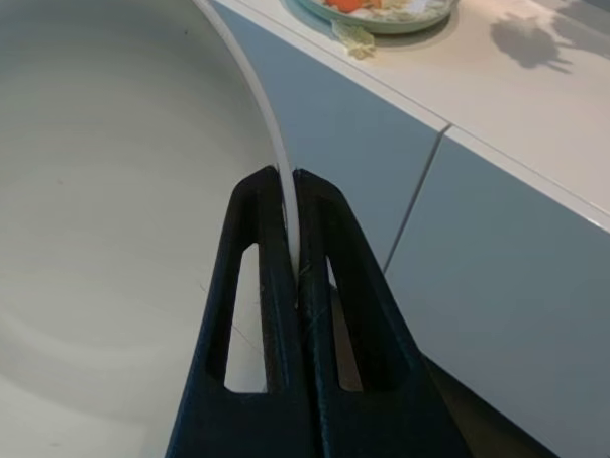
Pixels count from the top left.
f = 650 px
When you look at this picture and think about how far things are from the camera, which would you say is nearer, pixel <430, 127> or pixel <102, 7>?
Pixel <102, 7>
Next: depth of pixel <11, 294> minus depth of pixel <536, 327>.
-48.8 cm
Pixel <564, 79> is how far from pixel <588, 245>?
20.4 cm
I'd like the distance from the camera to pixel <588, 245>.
57.6 cm
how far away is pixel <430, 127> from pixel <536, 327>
22.3 cm
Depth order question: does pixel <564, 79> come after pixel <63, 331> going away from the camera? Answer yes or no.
Yes
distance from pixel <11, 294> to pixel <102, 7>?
8.3 cm
